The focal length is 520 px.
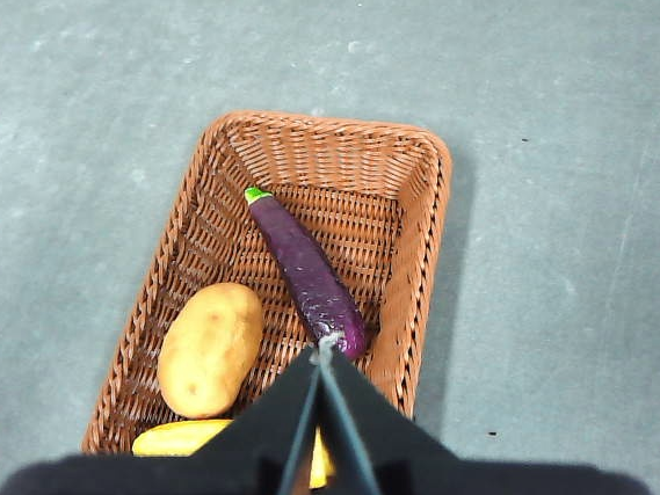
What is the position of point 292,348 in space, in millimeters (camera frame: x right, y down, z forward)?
(-27, 74, 381)

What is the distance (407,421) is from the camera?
0.295 feet

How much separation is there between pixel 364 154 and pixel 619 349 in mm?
229

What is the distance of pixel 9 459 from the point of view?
0.379 meters

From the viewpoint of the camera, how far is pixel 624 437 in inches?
13.49

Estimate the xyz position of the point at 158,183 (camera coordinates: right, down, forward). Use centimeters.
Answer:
(-15.3, -5.7, 46.7)

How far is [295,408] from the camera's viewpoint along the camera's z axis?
0.303 feet

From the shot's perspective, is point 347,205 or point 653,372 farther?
point 347,205

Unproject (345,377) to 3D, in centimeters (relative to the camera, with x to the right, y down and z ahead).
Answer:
(0.3, 2.7, 10.6)

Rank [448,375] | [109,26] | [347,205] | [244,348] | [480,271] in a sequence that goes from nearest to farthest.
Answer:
[244,348]
[448,375]
[480,271]
[347,205]
[109,26]

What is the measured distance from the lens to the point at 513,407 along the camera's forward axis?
0.359 meters

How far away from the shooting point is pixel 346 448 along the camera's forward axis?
9.0 centimetres

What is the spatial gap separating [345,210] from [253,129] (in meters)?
0.097

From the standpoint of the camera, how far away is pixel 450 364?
0.375m

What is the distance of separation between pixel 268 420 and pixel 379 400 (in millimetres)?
21

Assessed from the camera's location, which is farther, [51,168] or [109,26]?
[109,26]

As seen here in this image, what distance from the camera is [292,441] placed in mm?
82

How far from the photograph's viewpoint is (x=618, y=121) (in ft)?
1.454

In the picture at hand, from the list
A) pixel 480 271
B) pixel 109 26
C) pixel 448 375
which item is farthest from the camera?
pixel 109 26

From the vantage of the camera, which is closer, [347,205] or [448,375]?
[448,375]

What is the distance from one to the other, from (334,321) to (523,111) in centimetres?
26.0

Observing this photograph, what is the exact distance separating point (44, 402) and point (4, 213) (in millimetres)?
183

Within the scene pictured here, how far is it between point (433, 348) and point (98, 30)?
1.568ft
